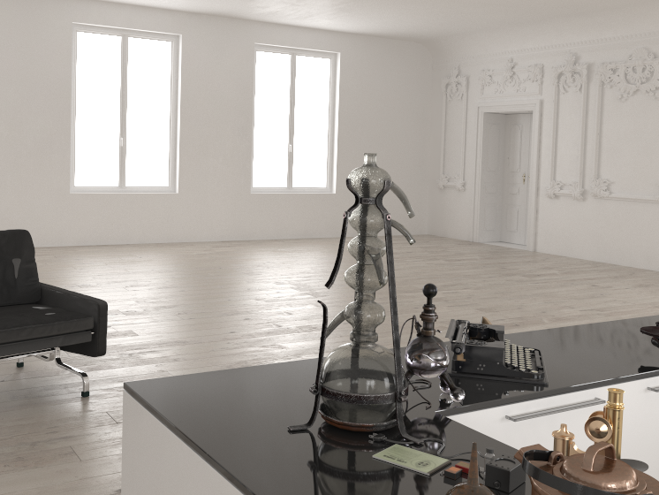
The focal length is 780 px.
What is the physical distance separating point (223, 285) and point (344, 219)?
7256 millimetres

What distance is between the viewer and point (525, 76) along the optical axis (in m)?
13.5

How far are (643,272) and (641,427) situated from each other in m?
9.50

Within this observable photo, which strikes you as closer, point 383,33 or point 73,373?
point 73,373

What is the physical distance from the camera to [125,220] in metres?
12.5

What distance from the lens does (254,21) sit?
1331 centimetres

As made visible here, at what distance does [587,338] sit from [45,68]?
10.5 m

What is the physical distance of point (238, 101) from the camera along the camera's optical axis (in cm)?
1334

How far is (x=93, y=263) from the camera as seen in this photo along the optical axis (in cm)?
1031

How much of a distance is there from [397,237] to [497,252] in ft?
8.01

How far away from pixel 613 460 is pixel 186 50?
12.5 meters

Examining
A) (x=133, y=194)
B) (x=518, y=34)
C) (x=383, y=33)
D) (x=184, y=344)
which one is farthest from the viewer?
(x=383, y=33)

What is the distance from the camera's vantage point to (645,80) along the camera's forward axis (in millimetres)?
11483

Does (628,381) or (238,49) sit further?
(238,49)

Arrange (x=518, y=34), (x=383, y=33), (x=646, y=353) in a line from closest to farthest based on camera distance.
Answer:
(x=646, y=353), (x=518, y=34), (x=383, y=33)

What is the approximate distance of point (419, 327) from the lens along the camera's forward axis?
2.15m

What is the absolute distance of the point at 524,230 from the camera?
1444 cm

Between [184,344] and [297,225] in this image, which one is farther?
[297,225]

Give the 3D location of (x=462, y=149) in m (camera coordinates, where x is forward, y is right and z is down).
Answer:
(14.84, 2.53, -1.86)

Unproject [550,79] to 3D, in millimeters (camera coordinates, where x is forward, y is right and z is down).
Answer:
(13019, 3709, -2824)

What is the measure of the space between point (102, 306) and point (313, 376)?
9.34 feet

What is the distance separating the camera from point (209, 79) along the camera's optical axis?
42.7 ft

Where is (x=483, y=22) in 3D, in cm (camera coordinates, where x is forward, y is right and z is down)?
(1282, 256, -374)
